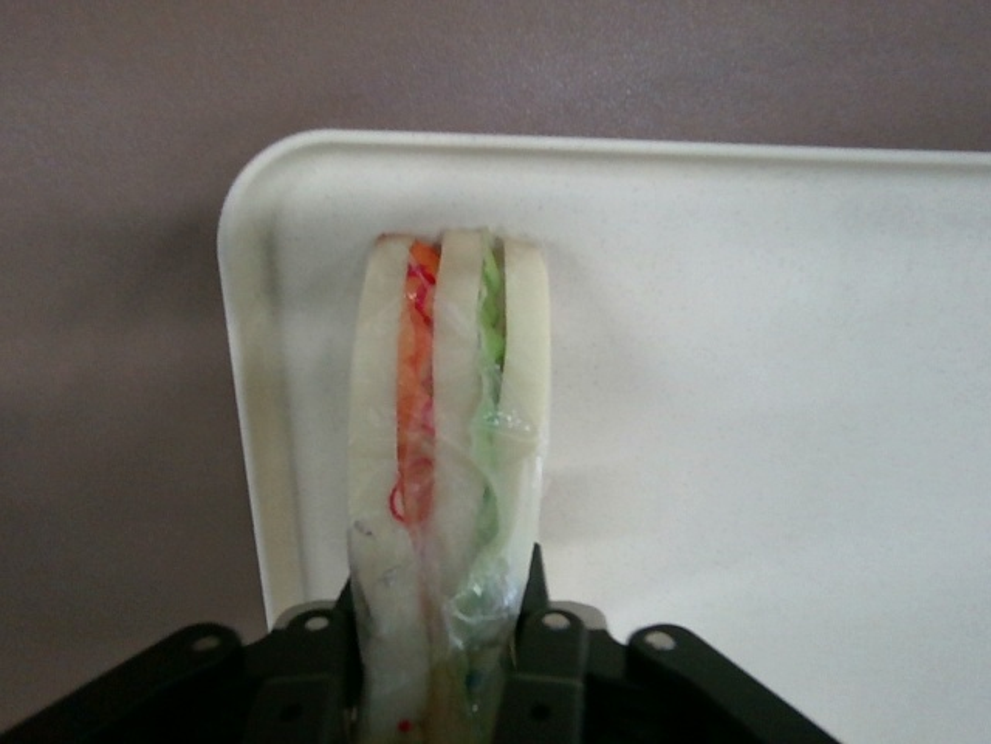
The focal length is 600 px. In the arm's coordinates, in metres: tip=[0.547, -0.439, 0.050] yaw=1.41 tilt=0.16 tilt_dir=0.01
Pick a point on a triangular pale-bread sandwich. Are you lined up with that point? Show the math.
Triangular pale-bread sandwich: pixel (446, 465)
Going straight down, the gripper lands at: (455, 572)
Offset right in the picture ~ 0.000 m
Offset up in the picture ~ 0.044 m
Picture right, in the arm's axes = (cos(yaw), sin(yaw)) = (cos(1.41), sin(1.41)) = (0.160, 0.987)
Picture up, in the arm's axes = (-sin(yaw), cos(yaw)) = (-0.987, 0.160)
Move = offset right * picture right + offset up * picture up = 0.000 * (0.160, 0.987) + 0.044 * (-0.987, 0.160) = (-0.043, 0.007) m
New position = tip + move = (0.547, -0.439) + (-0.043, 0.007) = (0.504, -0.432) m
Length of the move = sqrt((-0.043)**2 + 0.007**2) = 0.044 m
Lined up (within 0.02 m)? 0.044 >= 0.02, so no
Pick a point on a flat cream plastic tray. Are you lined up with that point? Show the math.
Flat cream plastic tray: pixel (773, 341)
Going straight down, the gripper lands at: (455, 572)
Offset right in the picture ~ 0.103 m
Offset up in the picture ~ 0.050 m
Picture right, in the arm's axes = (cos(yaw), sin(yaw)) = (cos(1.41), sin(1.41)) = (0.160, 0.987)
Picture up, in the arm's axes = (-sin(yaw), cos(yaw)) = (-0.987, 0.160)
Move = offset right * picture right + offset up * picture up = 0.103 * (0.160, 0.987) + 0.050 * (-0.987, 0.160) = (-0.033, 0.110) m
New position = tip + move = (0.547, -0.439) + (-0.033, 0.110) = (0.514, -0.329) m
Length of the move = sqrt((-0.033)**2 + 0.110**2) = 0.115 m
Lined up (within 0.02 m)? 0.115 >= 0.02, so no
